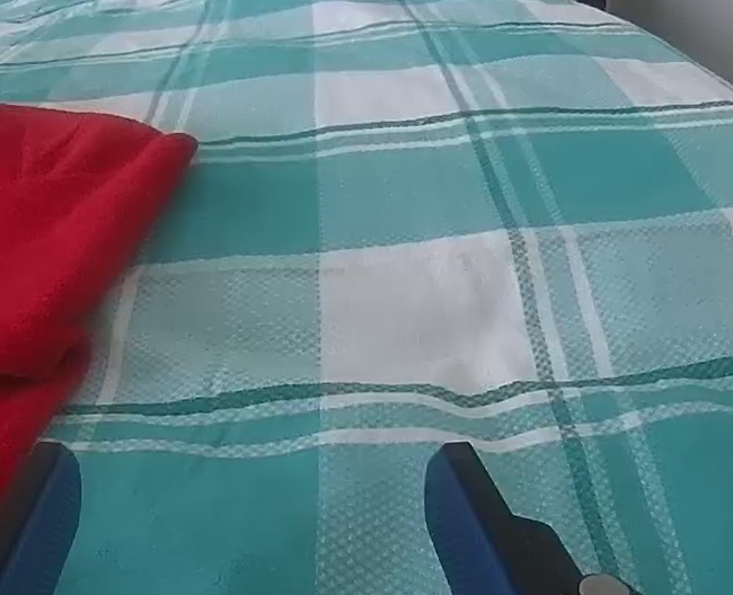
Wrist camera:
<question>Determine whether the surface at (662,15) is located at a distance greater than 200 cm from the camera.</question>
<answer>no</answer>
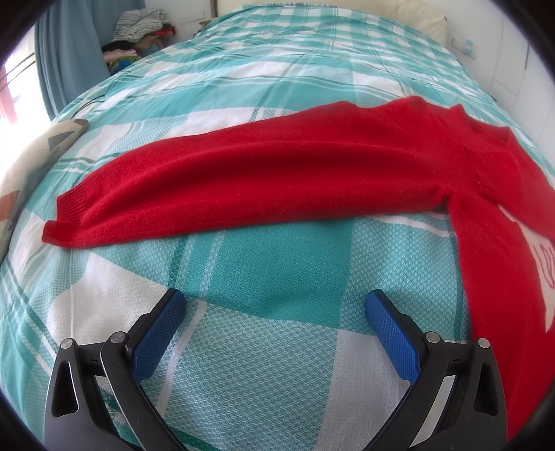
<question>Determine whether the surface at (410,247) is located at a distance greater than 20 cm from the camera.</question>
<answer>no</answer>
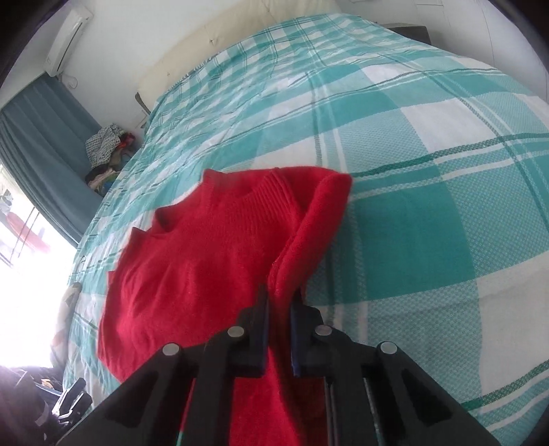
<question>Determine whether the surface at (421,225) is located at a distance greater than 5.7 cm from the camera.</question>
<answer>yes</answer>
